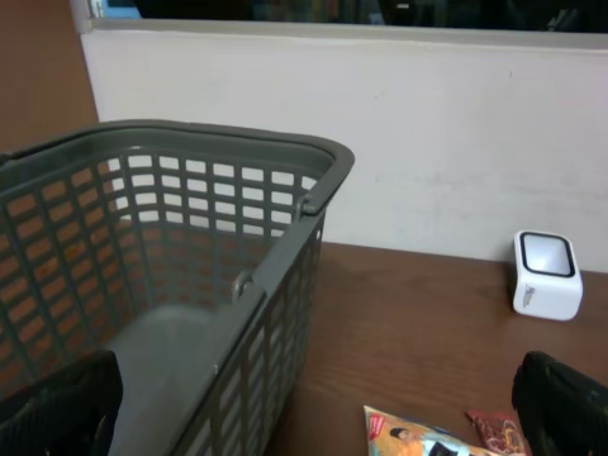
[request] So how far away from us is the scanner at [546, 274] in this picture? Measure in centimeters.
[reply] 59.2 centimeters
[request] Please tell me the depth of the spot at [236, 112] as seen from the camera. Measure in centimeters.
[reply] 72.3 centimeters
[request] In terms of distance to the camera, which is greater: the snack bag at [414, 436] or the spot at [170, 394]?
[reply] The snack bag at [414, 436]
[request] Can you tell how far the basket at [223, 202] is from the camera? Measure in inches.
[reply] 18.8 inches
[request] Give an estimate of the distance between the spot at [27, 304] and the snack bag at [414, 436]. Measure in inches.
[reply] 14.9 inches
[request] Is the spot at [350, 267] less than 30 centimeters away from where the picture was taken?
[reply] Nope
